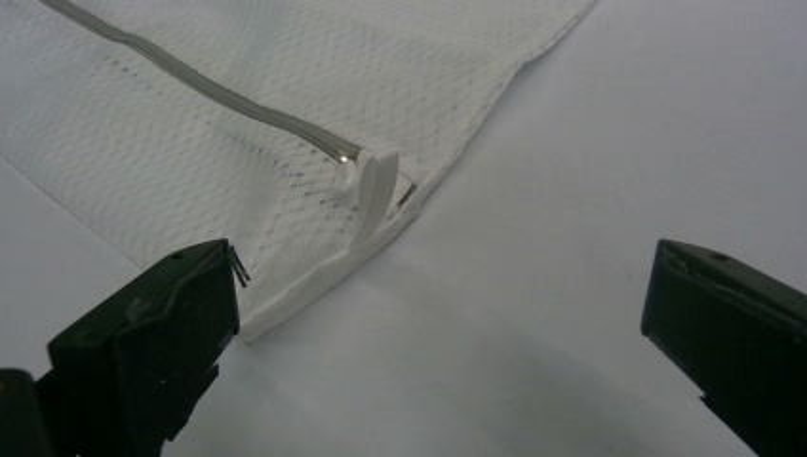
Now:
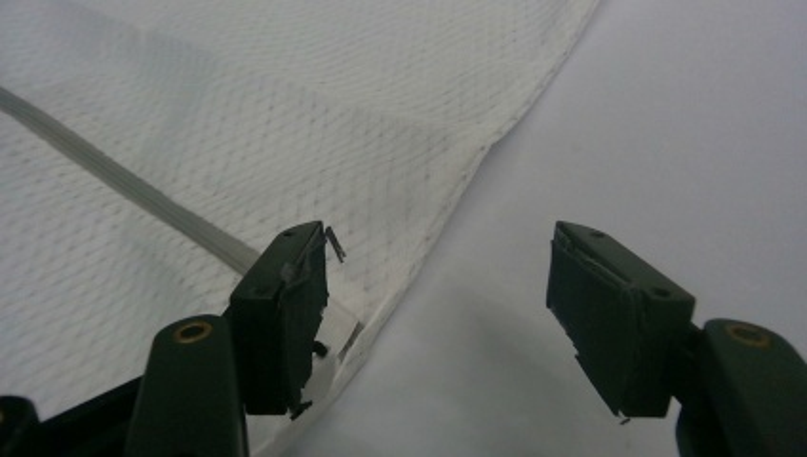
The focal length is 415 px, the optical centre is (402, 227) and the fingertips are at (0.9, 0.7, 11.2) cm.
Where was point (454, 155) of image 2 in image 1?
[492, 68]
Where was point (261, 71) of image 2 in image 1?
[330, 10]
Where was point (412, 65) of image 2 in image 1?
[456, 11]
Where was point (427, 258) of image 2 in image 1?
[469, 142]
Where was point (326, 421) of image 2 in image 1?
[384, 255]
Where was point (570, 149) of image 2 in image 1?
[590, 73]
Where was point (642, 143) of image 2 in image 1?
[653, 71]
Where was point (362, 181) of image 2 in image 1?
[417, 85]
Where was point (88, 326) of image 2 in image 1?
[192, 186]
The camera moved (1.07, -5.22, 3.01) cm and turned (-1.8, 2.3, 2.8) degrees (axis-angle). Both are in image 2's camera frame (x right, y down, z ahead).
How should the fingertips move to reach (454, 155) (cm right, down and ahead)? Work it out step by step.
In image 1: (492, 68)
Lens distortion: small
Corrected for the turn = (492, 68) rotated by (1.8, -2.3, -2.8) degrees = (468, 50)
Disparity in y = 50 - 155 = -105 px
Pixels from centre = 50 - 227 = -177 px
Depth = (focal length * move down - pixels from centre * move ahead) / disparity = (415 * (-5.22) - (-177) * 3.01) / (-105) = (-2166.3 - (-532.77)) / (-105) = -1633.53 / (-105) = 15.6 cm
Right of the camera = (x - centre x) * depth / focal length = (454 - 402) * 15.6 / 415 = 2.0 cm
Down from the camera = (y - centre y) * depth / focal length = (155 - 227) * 15.6 / 415 = -2.7 cm
From the fingertips = (right, down, depth) - fingertips = (2.0, -2.7, 15.6) - (0.9, 0.7, 11.2) = (1.1, -3.4, 4.4) cm
Between the fingers? no
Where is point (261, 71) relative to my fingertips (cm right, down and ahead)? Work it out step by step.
In image 1: (330, 10)
Lens distortion: small
Corrected for the turn = (330, 10) rotated by (1.8, -2.3, -2.8) degrees = (300, -4)
Disparity in y = -4 - 71 = -75 px
Pixels from centre = -4 - 227 = -231 px
Depth = (focal length * move down - pixels from centre * move ahead) / disparity = (415 * (-5.22) - (-231) * 3.01) / (-75) = (-2166.3 - (-695.31)) / (-75) = -1470.99 / (-75) = 19.6 cm
Right of the camera = (x - centre x) * depth / focal length = (261 - 402) * 19.6 / 415 = -6.7 cm
Down from the camera = (y - centre y) * depth / focal length = (71 - 227) * 19.6 / 415 = -7.4 cm
From the fingertips = (right, down, depth) - fingertips = (-6.7, -7.4, 19.6) - (0.9, 0.7, 11.2) = (-7.6, -8.1, 8.4) cm
Between the fingers? no
